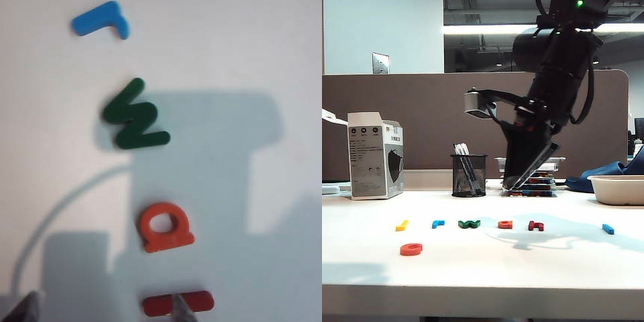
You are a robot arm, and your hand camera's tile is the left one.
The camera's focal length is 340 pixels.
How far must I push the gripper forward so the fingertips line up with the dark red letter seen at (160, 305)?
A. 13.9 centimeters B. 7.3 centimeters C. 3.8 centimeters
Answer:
C
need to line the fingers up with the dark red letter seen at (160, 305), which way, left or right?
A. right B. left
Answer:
A
